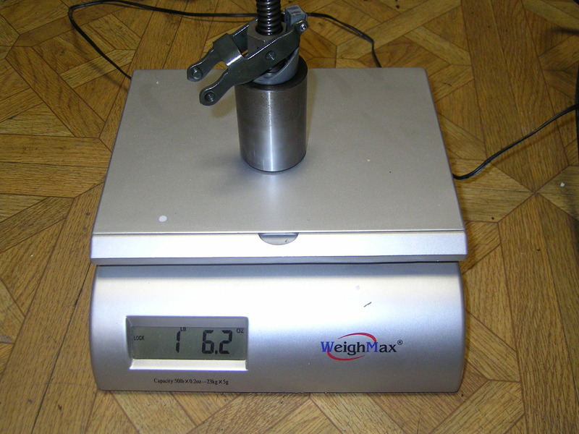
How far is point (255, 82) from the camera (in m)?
0.33
